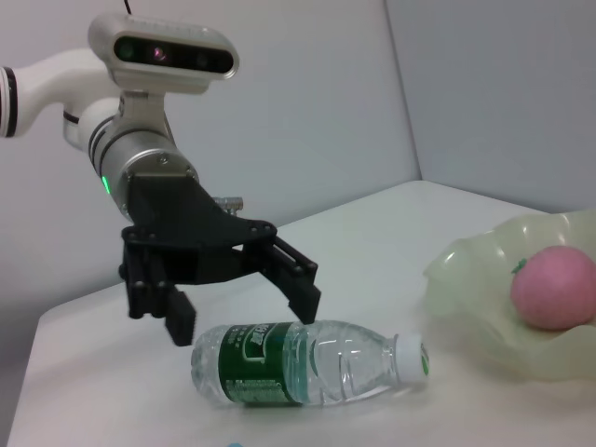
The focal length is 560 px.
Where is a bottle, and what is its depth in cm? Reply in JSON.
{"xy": [307, 363], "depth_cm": 39.7}
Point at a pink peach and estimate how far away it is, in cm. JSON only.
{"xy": [553, 288], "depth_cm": 41.1}
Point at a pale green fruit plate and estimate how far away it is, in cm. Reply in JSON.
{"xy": [465, 297], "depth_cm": 47.1}
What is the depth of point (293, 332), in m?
0.41
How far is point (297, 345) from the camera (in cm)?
40.2
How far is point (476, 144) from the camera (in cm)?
74.8
